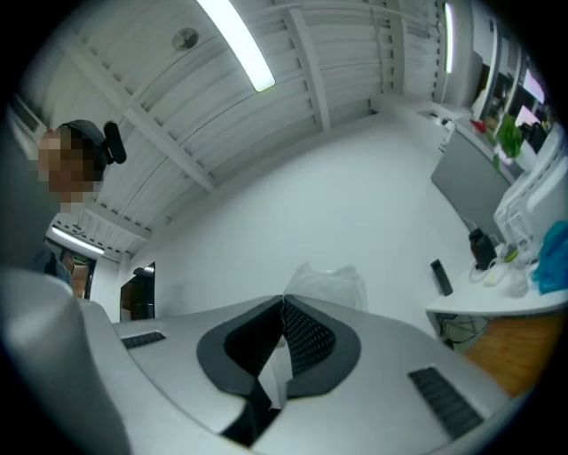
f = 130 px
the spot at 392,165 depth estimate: 36 in
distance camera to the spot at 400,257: 26 in
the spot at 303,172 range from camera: 48 in
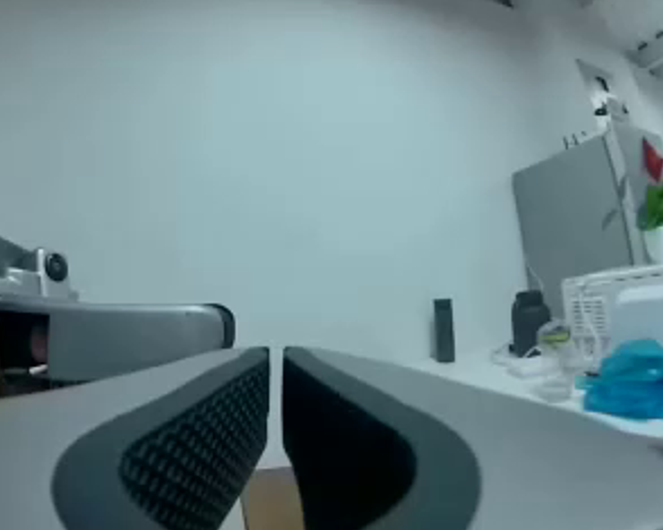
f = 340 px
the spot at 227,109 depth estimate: 43 in
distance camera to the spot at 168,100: 40 in
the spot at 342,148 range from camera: 47 in
